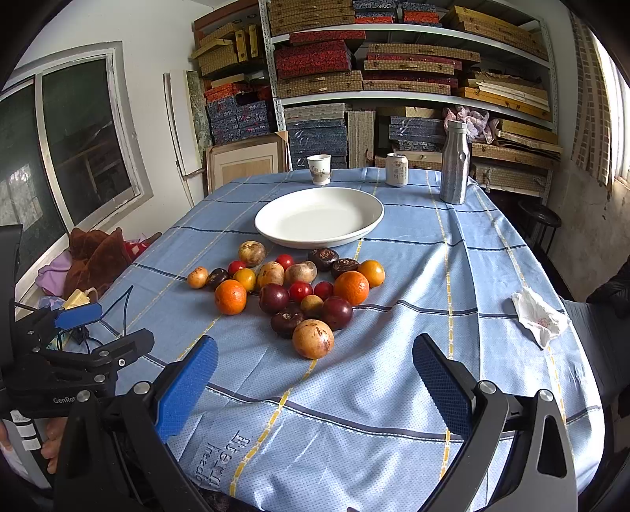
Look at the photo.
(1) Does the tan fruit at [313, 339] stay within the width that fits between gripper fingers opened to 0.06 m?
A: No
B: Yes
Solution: B: Yes
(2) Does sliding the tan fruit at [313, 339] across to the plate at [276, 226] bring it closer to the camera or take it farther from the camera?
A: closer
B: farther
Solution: B: farther
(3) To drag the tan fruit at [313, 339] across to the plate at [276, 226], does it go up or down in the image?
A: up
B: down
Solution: A: up
